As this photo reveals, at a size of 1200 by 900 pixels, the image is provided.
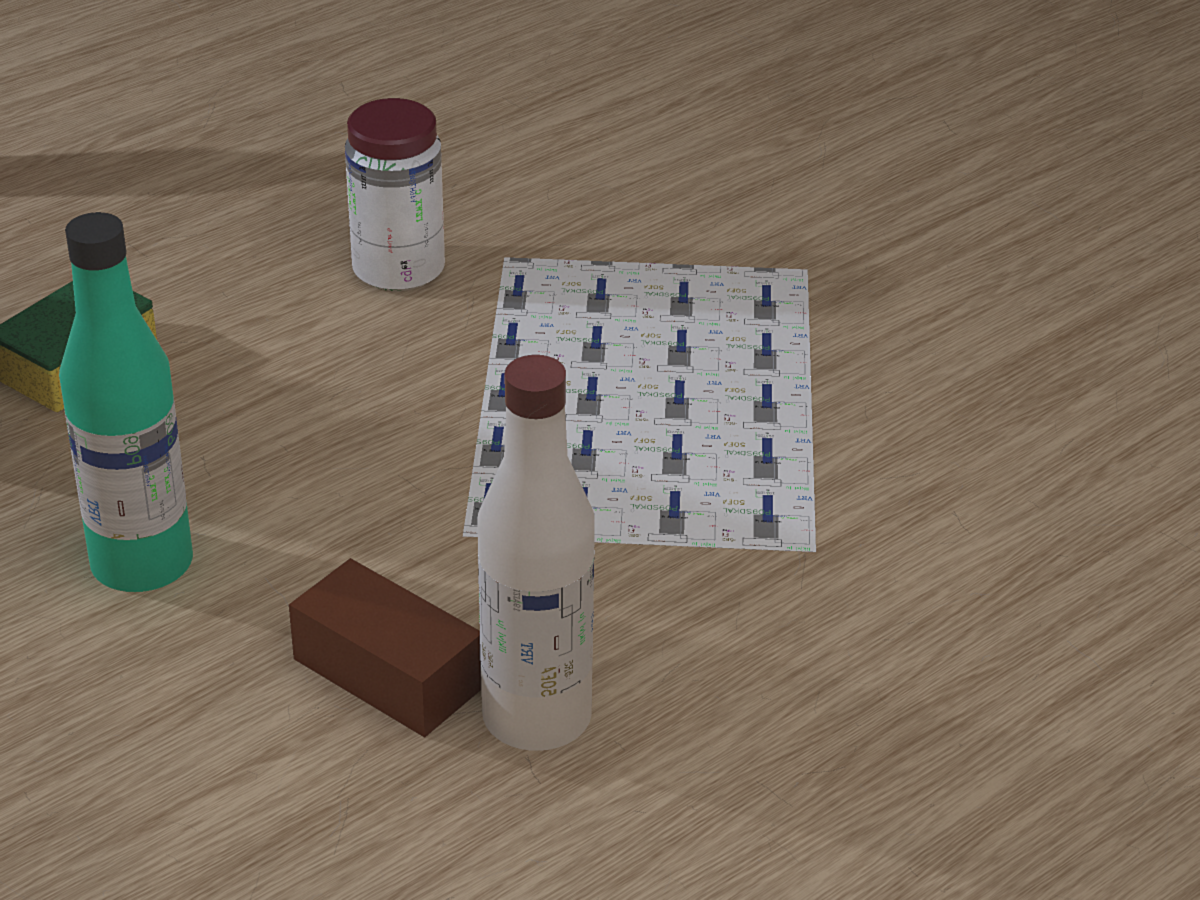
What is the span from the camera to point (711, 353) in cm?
155.2

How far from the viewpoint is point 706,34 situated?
74.40 inches

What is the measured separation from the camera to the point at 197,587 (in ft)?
4.49

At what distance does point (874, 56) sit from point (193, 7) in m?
0.55

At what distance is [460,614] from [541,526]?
0.19 m

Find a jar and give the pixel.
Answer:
(395, 194)

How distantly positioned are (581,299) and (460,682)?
39.5 centimetres

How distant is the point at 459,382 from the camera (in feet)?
5.00

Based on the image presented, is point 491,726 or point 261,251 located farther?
point 261,251

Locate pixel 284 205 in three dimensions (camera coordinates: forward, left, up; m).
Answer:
(1.685, 0.225, 0.175)

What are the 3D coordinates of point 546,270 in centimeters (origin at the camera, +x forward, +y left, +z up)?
(162.5, 3.7, 12.4)

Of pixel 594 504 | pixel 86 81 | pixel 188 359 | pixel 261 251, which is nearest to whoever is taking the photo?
pixel 594 504

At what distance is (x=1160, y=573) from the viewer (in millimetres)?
1388

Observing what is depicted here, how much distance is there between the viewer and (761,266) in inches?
64.29

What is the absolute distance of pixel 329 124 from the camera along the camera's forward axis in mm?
1773

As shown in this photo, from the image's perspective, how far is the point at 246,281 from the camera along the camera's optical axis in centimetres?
161.0

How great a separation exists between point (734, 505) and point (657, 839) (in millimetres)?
274

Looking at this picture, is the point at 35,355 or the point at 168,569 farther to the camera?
the point at 35,355
